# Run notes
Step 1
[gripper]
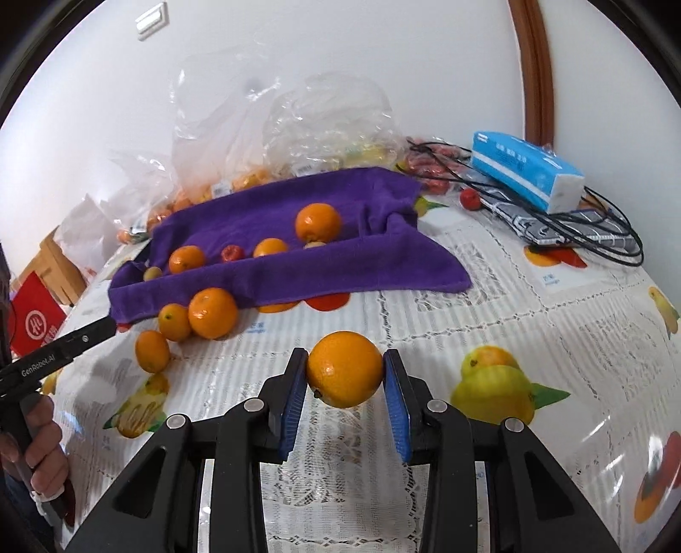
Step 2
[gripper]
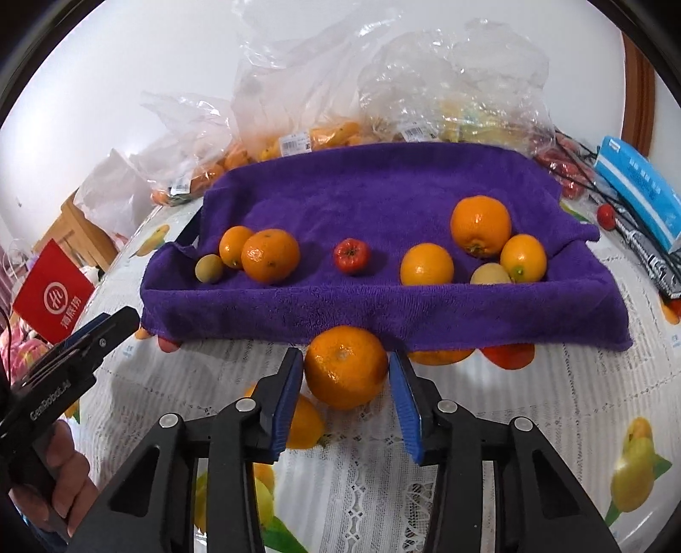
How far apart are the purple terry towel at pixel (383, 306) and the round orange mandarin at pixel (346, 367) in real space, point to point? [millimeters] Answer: 35
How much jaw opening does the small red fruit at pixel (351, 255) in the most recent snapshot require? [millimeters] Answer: 23
